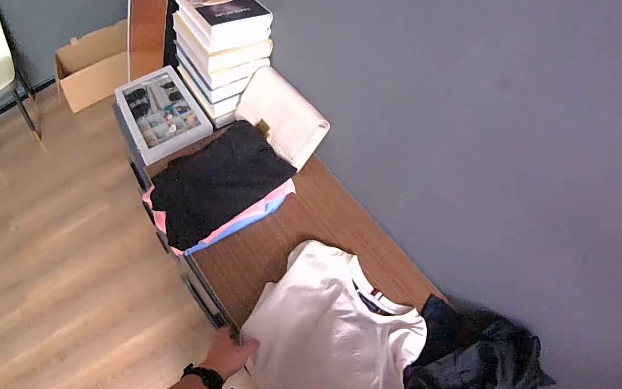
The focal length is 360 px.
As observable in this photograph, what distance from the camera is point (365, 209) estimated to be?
0.819 metres

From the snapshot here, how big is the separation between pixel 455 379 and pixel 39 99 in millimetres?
2330

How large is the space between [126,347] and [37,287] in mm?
491

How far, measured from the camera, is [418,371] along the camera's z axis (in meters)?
0.603

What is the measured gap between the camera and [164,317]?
1.276 metres

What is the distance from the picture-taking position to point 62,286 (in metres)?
1.198

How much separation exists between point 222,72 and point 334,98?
27.6 centimetres

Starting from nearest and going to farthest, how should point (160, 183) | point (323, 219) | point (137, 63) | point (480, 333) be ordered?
1. point (480, 333)
2. point (160, 183)
3. point (323, 219)
4. point (137, 63)

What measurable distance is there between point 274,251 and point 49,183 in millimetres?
1526

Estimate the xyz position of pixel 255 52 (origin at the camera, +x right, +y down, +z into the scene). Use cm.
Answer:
(-13.8, -34.0, 80.2)

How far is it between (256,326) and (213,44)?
603mm

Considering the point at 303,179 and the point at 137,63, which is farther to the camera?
the point at 137,63

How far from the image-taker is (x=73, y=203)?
1.488 m

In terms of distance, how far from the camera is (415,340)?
25.36 inches

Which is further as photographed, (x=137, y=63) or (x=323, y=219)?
(x=137, y=63)

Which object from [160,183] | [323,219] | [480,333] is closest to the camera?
[480,333]

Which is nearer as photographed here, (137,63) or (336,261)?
(336,261)

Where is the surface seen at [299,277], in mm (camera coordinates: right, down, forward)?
(-23, 167, 700)

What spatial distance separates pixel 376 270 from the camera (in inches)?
29.80

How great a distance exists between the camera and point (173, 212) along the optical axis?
2.289ft

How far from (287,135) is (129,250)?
1.059 meters

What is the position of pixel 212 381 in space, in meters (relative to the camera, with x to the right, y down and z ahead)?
(-0.154, 0.283, 0.469)

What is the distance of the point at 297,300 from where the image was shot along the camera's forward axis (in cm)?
66.7
